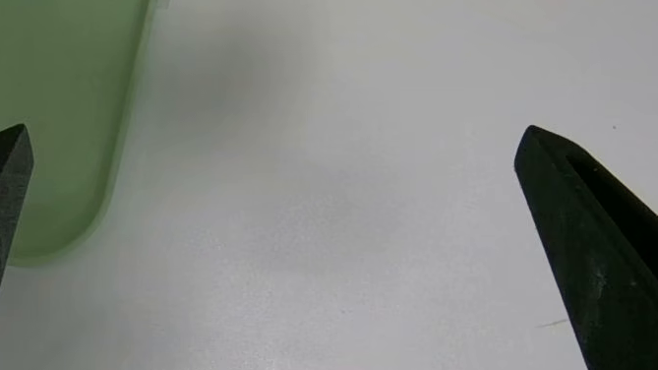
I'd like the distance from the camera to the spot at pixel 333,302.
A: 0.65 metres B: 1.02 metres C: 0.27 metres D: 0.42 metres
C
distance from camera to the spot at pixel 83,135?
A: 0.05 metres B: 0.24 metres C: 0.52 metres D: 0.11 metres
B
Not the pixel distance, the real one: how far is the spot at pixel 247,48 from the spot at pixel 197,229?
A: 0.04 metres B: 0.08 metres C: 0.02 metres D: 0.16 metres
B
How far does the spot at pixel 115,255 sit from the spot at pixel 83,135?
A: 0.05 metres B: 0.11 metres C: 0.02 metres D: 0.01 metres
A
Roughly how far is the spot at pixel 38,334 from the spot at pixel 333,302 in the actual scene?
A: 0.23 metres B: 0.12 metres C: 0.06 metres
B
